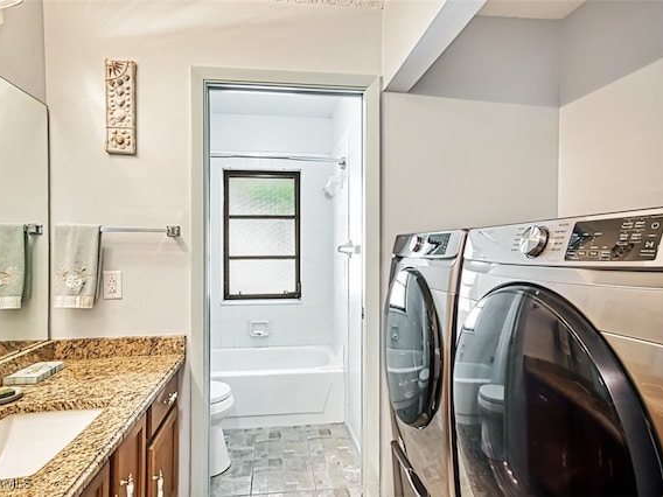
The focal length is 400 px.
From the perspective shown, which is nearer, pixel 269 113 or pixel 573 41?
pixel 573 41

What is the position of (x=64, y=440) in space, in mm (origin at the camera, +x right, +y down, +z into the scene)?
(-814, 586, 1204)

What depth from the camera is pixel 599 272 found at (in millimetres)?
745

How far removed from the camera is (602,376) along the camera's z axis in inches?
27.8

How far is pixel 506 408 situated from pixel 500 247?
38cm

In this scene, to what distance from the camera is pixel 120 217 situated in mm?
1784

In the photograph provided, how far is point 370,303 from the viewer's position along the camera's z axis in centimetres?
195

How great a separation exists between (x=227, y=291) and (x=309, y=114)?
5.90ft

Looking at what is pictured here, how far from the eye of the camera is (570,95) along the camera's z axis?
6.65ft

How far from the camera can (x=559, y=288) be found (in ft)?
2.69

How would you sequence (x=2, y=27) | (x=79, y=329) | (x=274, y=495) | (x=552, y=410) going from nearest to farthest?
(x=552, y=410)
(x=2, y=27)
(x=79, y=329)
(x=274, y=495)

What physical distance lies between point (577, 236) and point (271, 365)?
128 inches

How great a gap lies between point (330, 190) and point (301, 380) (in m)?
1.64

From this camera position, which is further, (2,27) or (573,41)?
(573,41)

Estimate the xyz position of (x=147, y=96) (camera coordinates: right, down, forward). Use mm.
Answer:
(-834, -690, 1796)

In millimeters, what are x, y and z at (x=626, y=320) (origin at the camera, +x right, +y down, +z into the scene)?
(499, 122, 687)

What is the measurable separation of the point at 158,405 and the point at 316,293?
7.84 feet

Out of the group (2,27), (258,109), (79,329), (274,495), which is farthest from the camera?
(258,109)

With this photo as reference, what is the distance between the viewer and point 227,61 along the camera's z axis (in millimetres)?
1842

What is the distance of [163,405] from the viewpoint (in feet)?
5.14

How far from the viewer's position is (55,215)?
175cm

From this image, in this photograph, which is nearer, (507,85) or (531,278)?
(531,278)

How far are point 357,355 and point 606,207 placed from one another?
5.23 ft
